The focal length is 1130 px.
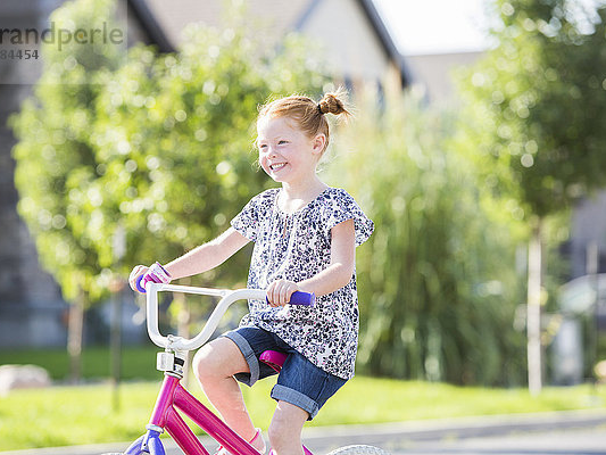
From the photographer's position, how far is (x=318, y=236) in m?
3.86

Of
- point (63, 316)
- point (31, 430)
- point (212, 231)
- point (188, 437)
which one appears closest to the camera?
point (188, 437)

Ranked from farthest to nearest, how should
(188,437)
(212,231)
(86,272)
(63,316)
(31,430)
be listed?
(63,316) → (86,272) → (212,231) → (31,430) → (188,437)

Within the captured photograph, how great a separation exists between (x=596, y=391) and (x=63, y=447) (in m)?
6.58

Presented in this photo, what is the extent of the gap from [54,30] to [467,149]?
561 cm

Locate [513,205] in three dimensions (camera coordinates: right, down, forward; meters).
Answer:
(2.21, -0.23, 11.92)

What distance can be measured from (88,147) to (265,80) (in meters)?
5.11

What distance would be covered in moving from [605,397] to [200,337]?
363 inches

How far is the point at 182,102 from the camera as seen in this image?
9.35 meters

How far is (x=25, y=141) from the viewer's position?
1456 cm

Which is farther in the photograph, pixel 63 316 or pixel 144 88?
pixel 63 316

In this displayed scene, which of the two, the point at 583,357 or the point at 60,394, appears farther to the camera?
the point at 583,357

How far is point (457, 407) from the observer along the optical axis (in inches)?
419

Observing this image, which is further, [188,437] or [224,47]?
[224,47]

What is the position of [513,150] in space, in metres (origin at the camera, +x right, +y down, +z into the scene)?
(2.13, -0.78, 11.49)

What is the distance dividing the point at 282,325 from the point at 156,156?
18.6ft

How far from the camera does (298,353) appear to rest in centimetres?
380

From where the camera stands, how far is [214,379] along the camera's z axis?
367 centimetres

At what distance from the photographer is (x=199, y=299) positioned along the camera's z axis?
9.96 metres

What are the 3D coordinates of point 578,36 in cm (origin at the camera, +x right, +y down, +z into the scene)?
(274, -189, 1127)

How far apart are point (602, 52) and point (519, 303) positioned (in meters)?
4.24

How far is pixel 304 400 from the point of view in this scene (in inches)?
147

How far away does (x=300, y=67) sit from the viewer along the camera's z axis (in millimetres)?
9789
